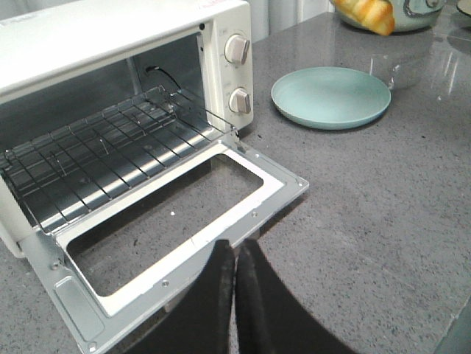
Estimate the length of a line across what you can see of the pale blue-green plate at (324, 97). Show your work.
Physical size ≈ 19.9 cm
Edges: (272, 98), (390, 98)
Size in pixels = 390 − 272 = 118 px
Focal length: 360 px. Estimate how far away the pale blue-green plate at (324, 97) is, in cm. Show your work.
Distance from the camera = focal length × physical size ÷ size in pixels = 360 × 19.9 ÷ 118 = 60.7 cm
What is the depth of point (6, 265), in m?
0.407
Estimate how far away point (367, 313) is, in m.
0.342
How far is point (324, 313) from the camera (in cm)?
34.3
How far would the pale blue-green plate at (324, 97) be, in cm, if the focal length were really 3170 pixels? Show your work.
Distance from the camera = focal length × physical size ÷ size in pixels = 3170 × 19.9 ÷ 118 = 534.6 cm
